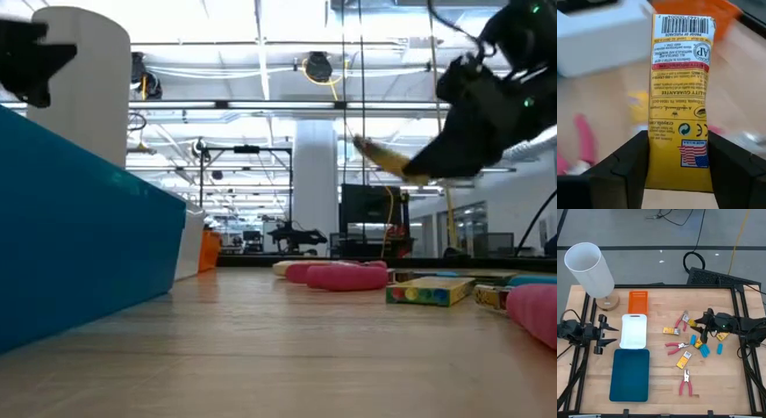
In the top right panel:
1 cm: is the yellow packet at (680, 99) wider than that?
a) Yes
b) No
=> a) Yes
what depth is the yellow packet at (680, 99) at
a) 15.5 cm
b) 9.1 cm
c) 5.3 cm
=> b) 9.1 cm
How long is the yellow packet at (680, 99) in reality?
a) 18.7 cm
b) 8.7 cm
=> b) 8.7 cm
